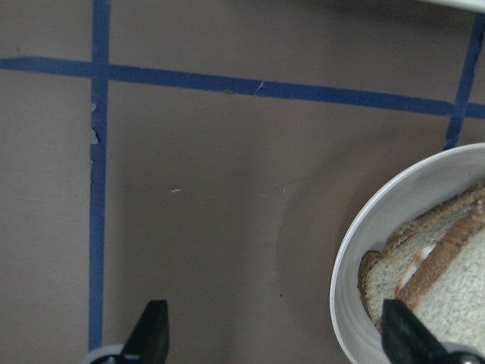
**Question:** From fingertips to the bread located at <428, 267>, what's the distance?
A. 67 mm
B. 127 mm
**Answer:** B. 127 mm

